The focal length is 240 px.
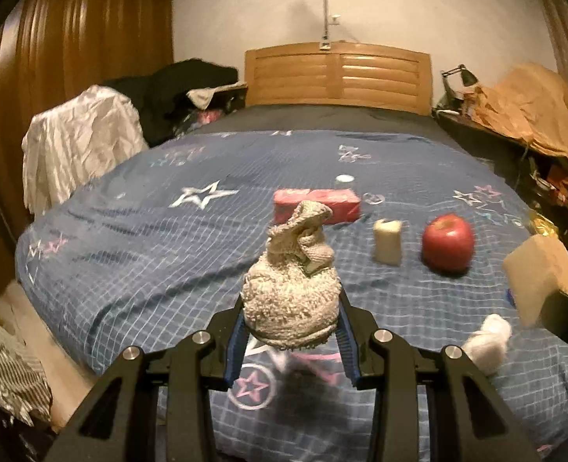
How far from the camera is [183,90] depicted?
1401mm

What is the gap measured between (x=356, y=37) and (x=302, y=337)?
6.639 feet

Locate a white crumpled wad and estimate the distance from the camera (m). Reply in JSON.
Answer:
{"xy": [486, 343], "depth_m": 0.127}

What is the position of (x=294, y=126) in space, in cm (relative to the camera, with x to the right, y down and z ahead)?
(4.9, -49.4, 106.3)

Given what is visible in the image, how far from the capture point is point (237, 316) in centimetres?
9.1

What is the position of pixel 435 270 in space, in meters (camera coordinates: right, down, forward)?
(0.195, 0.050, 0.263)

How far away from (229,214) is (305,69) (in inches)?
67.22

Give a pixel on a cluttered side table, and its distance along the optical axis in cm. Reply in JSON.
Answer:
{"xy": [484, 129], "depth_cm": 90.0}

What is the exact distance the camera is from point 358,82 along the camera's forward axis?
1.48m

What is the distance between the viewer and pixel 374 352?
2.74 inches

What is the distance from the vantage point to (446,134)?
3.334 feet

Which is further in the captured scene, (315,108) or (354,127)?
(315,108)

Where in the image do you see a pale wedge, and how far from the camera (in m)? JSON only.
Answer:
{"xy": [386, 241], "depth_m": 0.268}

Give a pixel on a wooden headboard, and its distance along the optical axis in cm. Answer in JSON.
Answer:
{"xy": [338, 75], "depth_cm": 150.4}

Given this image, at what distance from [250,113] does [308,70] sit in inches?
23.84

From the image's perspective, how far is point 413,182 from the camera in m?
0.48

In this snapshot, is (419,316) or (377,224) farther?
(377,224)

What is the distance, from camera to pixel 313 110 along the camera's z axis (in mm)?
1407

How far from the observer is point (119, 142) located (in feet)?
3.44

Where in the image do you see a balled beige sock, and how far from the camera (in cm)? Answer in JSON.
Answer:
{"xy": [291, 288], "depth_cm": 9.1}

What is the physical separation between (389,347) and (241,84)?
6.606 ft

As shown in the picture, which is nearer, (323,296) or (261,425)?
(323,296)
